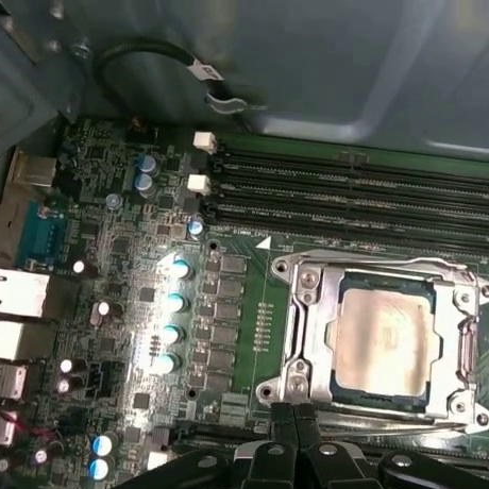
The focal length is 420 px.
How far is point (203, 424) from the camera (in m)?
0.18
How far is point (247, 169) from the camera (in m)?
0.20
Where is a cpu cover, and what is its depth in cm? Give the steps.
Pixel: (314, 319)
Edge pixels: (372, 435), (385, 259)
Size in the image = √((385 − 372)² + (435 − 259)²) = 176 px
True size ≈ 7.6 cm
Depth = focal length × true size ÷ size in the image = 420 × 7.6 ÷ 176 = 18.1 cm
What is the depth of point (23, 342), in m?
0.16
